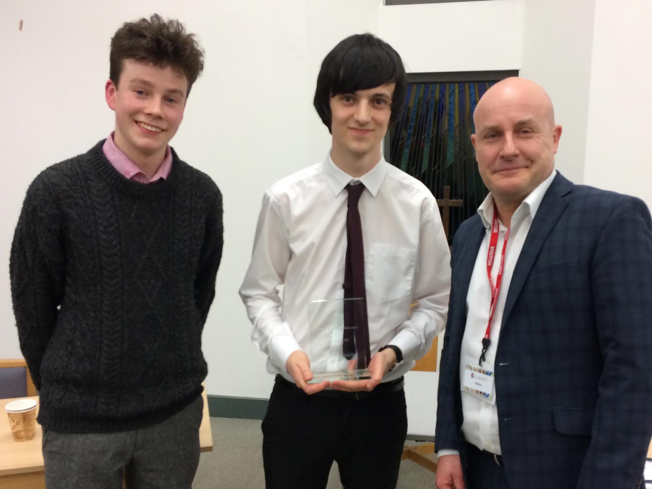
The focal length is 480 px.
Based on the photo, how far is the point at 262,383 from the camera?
11.7 feet

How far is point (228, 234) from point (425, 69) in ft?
6.38

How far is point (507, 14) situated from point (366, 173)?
108 inches

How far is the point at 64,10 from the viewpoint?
3.28 meters

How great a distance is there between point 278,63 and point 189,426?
2.52m

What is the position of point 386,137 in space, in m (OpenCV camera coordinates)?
(0.50, -0.89, 3.97)

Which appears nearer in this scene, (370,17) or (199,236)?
(199,236)

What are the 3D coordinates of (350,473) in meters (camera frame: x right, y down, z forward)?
(0.08, 0.72, 1.52)

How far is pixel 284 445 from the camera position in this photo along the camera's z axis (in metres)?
1.53

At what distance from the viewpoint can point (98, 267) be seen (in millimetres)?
1259

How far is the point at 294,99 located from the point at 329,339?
2179mm

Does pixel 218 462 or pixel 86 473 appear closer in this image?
pixel 86 473

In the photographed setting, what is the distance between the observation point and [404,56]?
3.70 metres

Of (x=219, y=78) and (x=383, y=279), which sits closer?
(x=383, y=279)

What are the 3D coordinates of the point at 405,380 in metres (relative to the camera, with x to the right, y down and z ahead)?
(0.48, 0.82, 2.89)

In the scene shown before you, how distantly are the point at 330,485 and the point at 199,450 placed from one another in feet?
5.39

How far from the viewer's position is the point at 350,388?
1349 millimetres

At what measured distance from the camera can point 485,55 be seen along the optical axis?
362 centimetres

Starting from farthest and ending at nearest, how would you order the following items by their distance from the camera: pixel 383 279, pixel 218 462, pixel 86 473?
1. pixel 218 462
2. pixel 383 279
3. pixel 86 473

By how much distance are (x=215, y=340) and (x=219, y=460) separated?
83cm

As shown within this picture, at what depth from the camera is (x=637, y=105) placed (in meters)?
2.84

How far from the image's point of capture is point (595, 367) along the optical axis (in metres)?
1.10

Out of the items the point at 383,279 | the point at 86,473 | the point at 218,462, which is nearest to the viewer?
the point at 86,473
